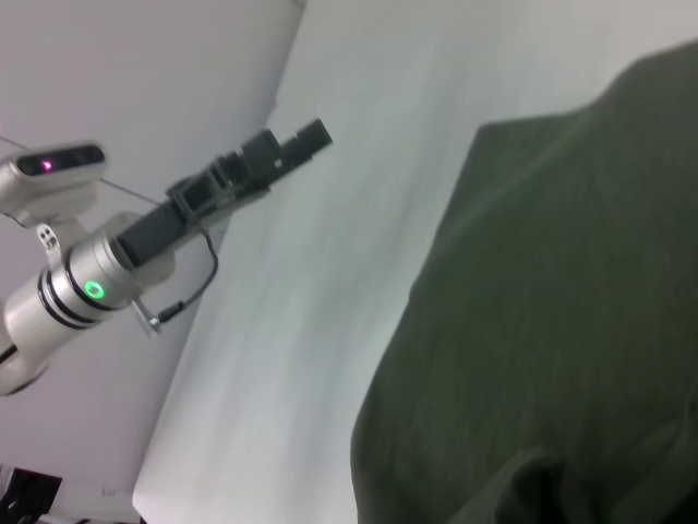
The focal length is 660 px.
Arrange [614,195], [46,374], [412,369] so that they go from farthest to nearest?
[46,374] > [412,369] > [614,195]

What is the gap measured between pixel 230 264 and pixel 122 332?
0.706ft

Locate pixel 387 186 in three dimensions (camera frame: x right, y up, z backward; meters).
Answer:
(0.027, 0.066, -0.547)

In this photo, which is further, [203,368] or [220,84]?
[220,84]

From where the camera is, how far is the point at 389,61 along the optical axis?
64.9 centimetres

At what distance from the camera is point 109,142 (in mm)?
998

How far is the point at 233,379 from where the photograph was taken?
0.724m

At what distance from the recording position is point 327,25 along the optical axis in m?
0.908

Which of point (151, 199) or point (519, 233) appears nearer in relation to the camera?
point (519, 233)

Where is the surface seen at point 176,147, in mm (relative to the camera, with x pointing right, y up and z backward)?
(-282, 186, -1045)

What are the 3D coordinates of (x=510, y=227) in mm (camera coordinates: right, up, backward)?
(70, 17, -296)

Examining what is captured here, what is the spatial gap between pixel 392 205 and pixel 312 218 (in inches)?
6.73

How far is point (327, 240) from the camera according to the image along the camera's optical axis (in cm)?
62.2

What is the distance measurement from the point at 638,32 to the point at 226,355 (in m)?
0.578

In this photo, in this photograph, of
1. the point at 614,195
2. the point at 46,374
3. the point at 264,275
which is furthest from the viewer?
the point at 46,374

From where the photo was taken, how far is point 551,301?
0.895 ft

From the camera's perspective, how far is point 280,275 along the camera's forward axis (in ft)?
2.329

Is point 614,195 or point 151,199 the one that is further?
point 151,199

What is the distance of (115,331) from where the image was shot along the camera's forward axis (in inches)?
38.74

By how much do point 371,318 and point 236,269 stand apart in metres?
0.427

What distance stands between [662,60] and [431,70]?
0.322 m

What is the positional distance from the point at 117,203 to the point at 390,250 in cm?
64.1

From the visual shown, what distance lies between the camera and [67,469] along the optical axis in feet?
3.084
